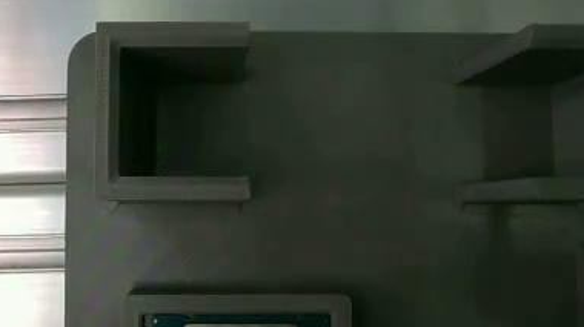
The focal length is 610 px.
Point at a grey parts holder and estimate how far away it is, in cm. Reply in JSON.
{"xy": [583, 117], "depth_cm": 15.4}
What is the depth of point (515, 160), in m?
0.167
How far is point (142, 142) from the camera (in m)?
0.152
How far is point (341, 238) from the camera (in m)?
0.167
